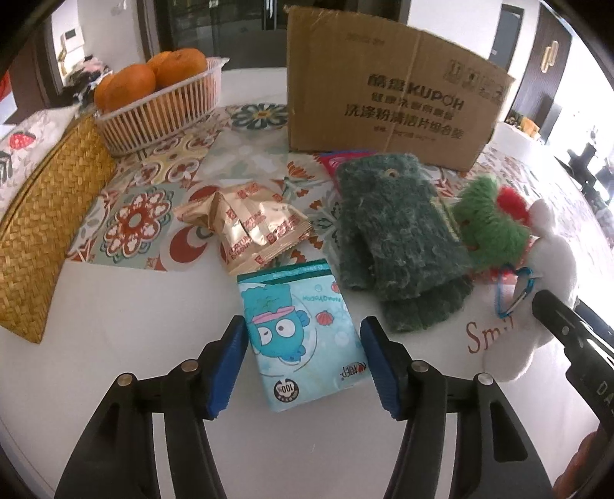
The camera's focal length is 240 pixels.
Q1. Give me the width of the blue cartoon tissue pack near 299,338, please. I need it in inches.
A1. 2 inches

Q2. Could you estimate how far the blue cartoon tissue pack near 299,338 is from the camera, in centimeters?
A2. 11 centimeters

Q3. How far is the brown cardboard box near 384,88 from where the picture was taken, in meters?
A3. 0.16 meters

